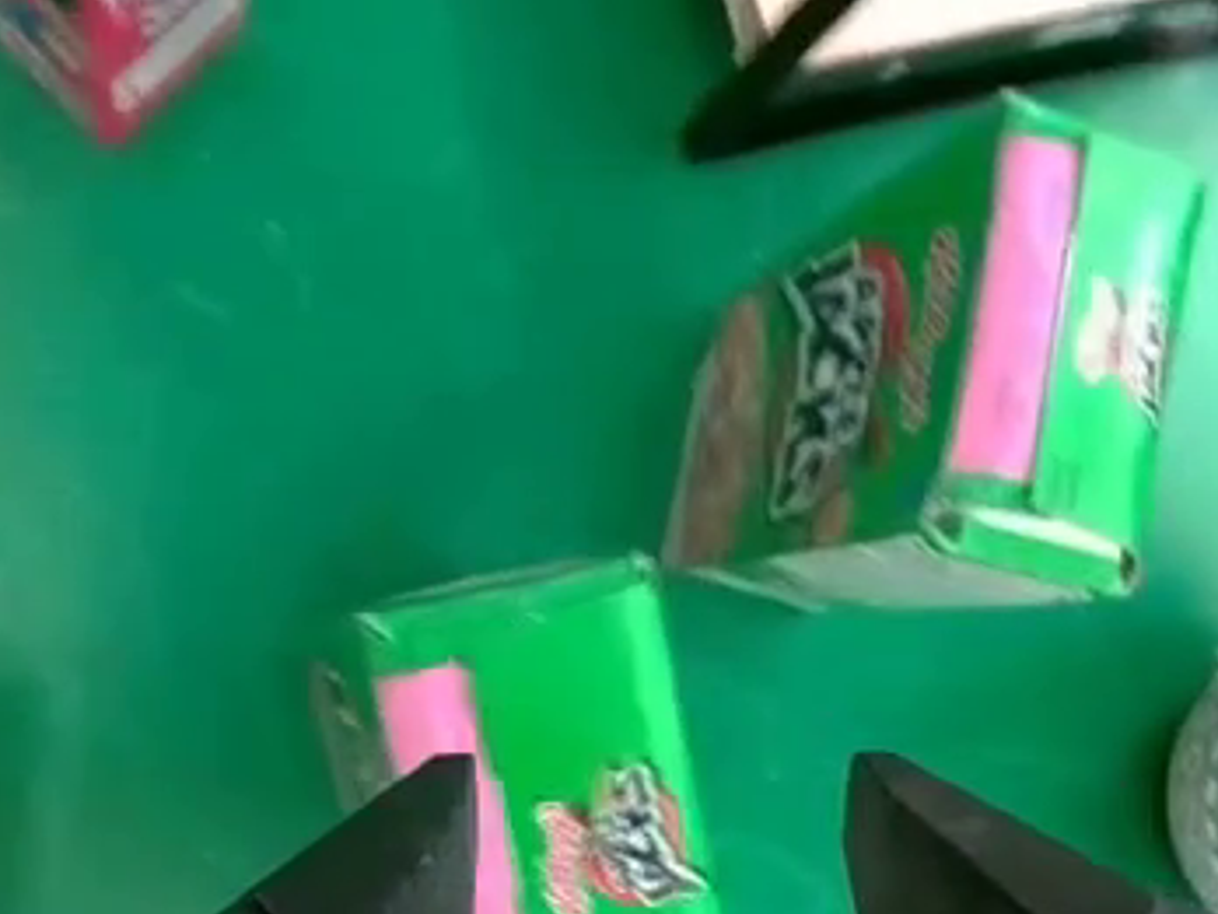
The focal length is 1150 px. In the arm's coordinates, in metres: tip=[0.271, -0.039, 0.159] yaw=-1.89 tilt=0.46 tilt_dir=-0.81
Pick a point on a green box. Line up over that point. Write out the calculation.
Green box: at (533, 856)
Where the gripper would land: (602, 780)
Offset right in the image ≈ -0.009 m
Offset up in the image ≈ -0.009 m
Image right, in the arm's axes = (cos(yaw), sin(yaw)) = (cos(-1.89), sin(-1.89)) = (-0.314, -0.949)
Image up, in the arm's axes = (-sin(yaw), cos(yaw)) = (0.949, -0.314)
Move = offset right × image right + offset up × image up = -0.009 × (-0.314, -0.949) + (-0.009) × (0.949, -0.314) = (-0.006, 0.011) m
Target = tip + move = (0.271, -0.039) + (-0.006, 0.011) = (0.265, -0.028) m
Length of the move = √((-0.006)² + 0.011²) = 0.013 m
Lined up before moving (within 0.02 m)? 0.013 < 0.02, so yes
